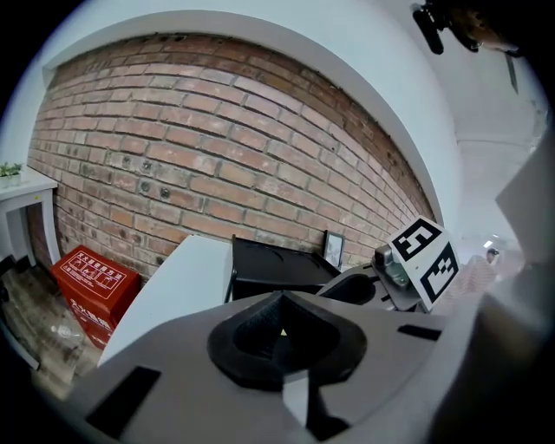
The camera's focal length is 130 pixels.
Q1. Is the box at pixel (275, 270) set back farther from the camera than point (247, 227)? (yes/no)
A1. no

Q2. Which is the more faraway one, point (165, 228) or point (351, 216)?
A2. point (351, 216)

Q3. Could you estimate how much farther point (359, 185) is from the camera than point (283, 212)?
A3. roughly 6.6 cm

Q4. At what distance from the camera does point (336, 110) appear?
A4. roughly 38.6 cm

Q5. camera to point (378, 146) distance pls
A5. roughly 48.2 cm

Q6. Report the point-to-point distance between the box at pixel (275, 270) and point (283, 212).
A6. roughly 24.5 cm

